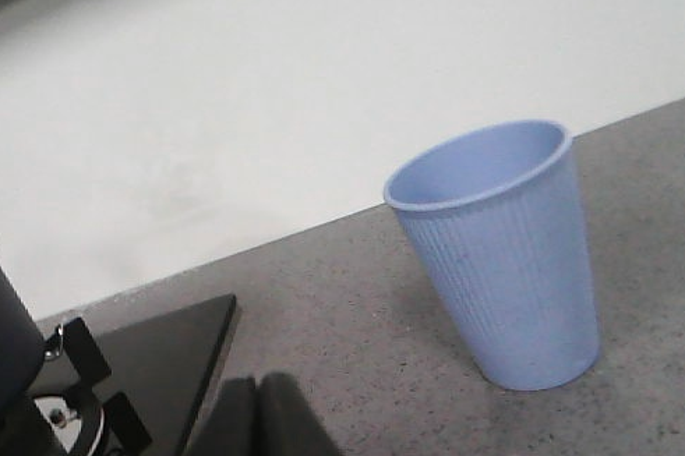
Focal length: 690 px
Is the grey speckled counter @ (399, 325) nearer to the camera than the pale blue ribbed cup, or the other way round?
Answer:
the pale blue ribbed cup
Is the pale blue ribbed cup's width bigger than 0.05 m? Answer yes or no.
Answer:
yes
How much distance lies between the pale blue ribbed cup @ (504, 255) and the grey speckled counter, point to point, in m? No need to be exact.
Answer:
0.15 m
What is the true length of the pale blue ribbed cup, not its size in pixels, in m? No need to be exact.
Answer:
0.12 m
